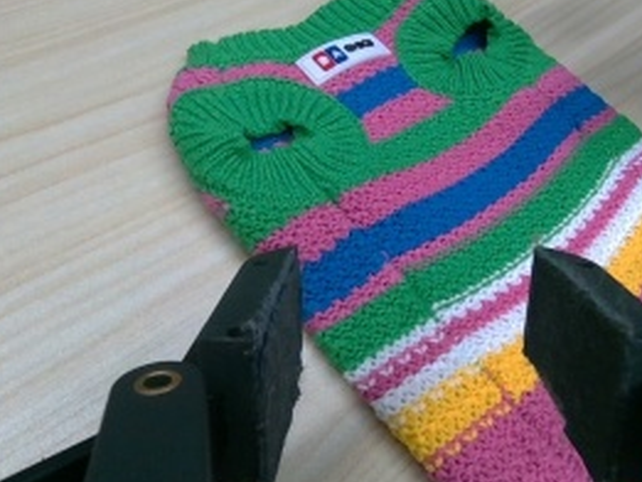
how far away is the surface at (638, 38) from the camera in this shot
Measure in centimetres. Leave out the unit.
26.0
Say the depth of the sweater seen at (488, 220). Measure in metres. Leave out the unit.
0.172
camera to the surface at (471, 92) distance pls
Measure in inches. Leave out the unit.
8.1
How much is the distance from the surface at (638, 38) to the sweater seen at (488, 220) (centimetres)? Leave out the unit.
16.8
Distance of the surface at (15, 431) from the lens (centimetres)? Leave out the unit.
13.3
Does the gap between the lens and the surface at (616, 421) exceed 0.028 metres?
yes
